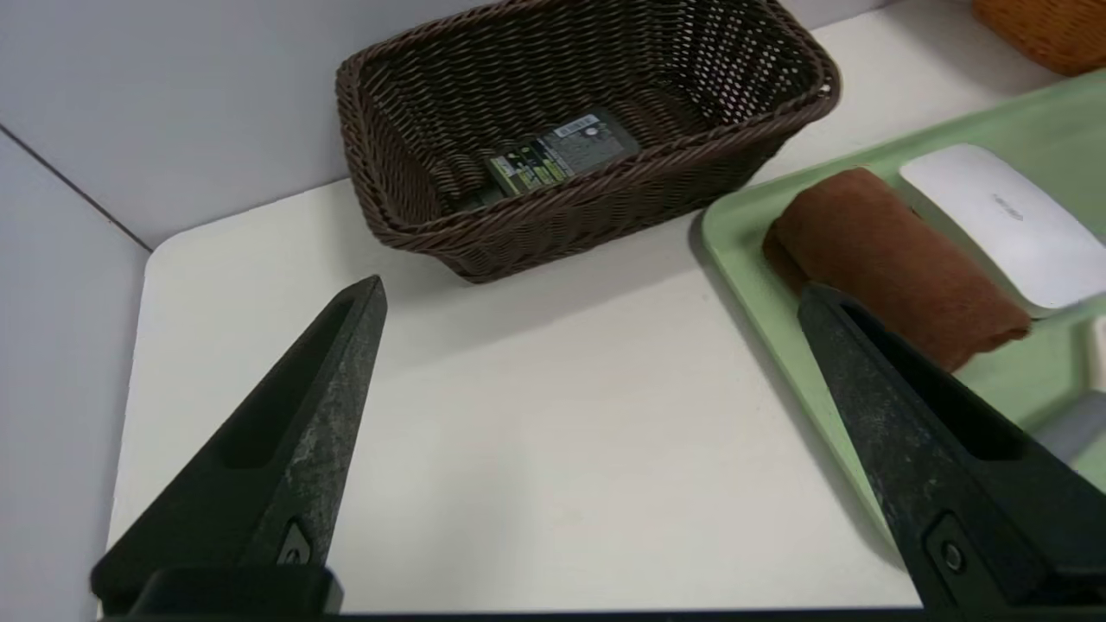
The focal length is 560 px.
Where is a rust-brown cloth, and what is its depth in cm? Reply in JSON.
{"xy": [850, 240], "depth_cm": 31.4}
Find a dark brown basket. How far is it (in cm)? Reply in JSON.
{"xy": [708, 72], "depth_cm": 43.9}
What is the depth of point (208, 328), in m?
0.426
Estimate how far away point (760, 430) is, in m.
0.323
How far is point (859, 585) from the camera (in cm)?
27.6
